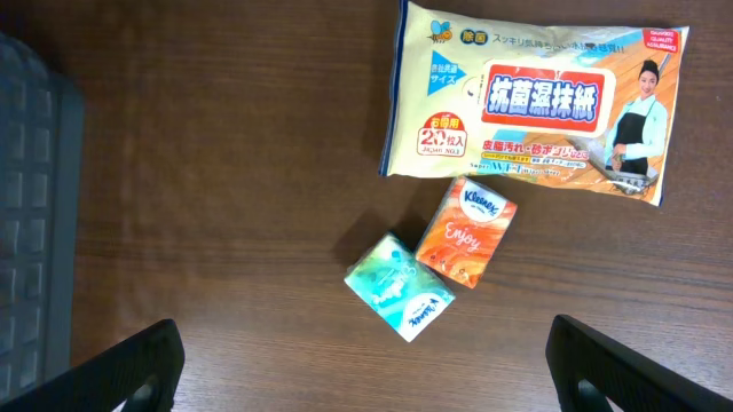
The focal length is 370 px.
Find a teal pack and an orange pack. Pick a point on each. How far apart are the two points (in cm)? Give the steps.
Teal pack: pixel (401, 290), depth ≈ 29.3 cm
Orange pack: pixel (466, 232), depth ≈ 28.8 cm
Difference in the image plane ≈ 6.8 cm
Depth difference = 29.3 − 28.8 = 0.5 cm
Straight-line distance = √(difference in the image plane² + depth difference²) = √(6.8² + 0.5²) = 6.8 cm
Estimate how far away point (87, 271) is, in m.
0.348
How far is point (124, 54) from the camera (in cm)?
34.3
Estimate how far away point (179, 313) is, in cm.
34.1
